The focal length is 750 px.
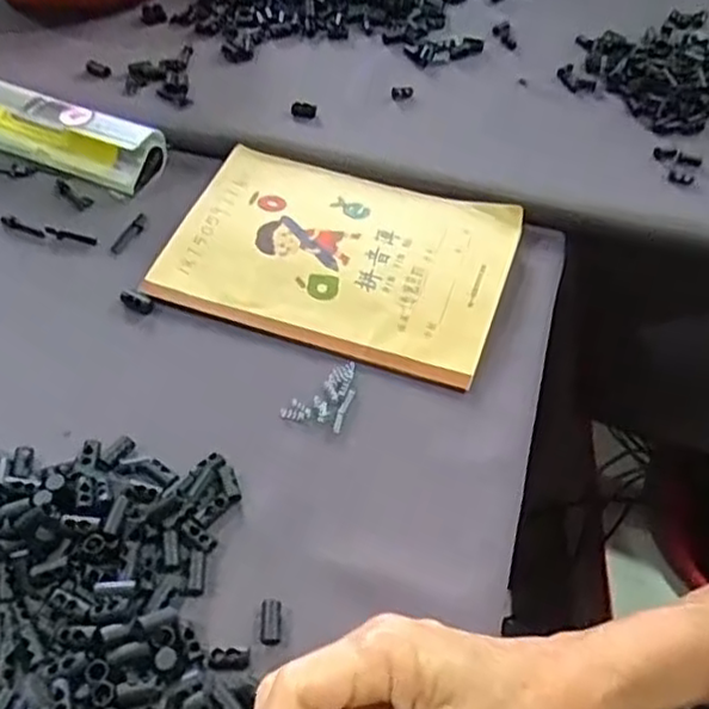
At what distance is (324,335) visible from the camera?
0.443m

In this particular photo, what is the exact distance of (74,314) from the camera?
45.4 cm

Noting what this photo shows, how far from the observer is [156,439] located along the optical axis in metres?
0.393

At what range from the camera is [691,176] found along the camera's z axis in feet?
1.722

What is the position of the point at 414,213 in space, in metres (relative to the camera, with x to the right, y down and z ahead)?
(0.040, -0.094, 0.500)

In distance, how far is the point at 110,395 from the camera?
413 mm

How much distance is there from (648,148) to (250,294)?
0.312 meters

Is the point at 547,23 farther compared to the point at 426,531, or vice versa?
the point at 547,23

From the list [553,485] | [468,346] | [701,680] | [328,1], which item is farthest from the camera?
[553,485]

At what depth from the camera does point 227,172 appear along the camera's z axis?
0.520 m

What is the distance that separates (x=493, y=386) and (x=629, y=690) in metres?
0.182

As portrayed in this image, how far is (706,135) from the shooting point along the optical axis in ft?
1.818

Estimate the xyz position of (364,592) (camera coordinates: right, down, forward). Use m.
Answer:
(0.005, 0.109, 0.344)

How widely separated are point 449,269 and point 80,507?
254mm

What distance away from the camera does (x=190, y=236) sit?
48.4 cm

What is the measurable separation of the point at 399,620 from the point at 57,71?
1.679 feet

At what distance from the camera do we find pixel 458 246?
48.4 cm

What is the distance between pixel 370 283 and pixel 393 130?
149 millimetres

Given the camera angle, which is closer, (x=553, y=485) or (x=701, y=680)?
(x=701, y=680)

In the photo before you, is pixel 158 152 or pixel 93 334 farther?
pixel 158 152

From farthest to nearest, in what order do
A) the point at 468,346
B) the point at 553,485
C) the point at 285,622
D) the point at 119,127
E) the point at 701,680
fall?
1. the point at 553,485
2. the point at 119,127
3. the point at 468,346
4. the point at 285,622
5. the point at 701,680

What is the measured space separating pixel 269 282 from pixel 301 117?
0.162 metres

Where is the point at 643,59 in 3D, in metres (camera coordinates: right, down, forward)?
(0.229, -0.234, 0.597)
